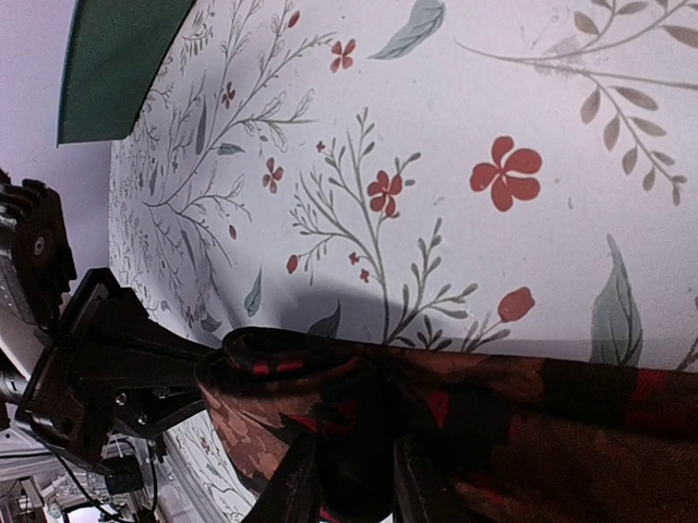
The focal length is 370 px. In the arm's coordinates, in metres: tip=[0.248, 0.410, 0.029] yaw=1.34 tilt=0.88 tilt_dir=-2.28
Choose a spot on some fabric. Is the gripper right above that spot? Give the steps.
Fabric: at (351, 449)
Going straight down, the gripper lands at: (356, 449)
Offset right in the picture ≈ 0.004 m
Offset up in the picture ≈ 0.004 m
Picture right, in the arm's axes = (cos(yaw), sin(yaw)) = (cos(1.34), sin(1.34)) = (0.229, 0.973)
Picture up, in the arm's axes = (-sin(yaw), cos(yaw)) = (-0.973, 0.229)
Move = offset right · picture right + offset up · picture up = 0.004 · (0.229, 0.973) + 0.004 · (-0.973, 0.229) = (-0.003, 0.005) m
Target = tip + move = (0.248, 0.410) + (-0.003, 0.005) = (0.245, 0.415) m
Distance to move = √((-0.003)² + 0.005²) = 0.006 m
Lined up (within 0.02 m)? 0.006 < 0.02, so yes
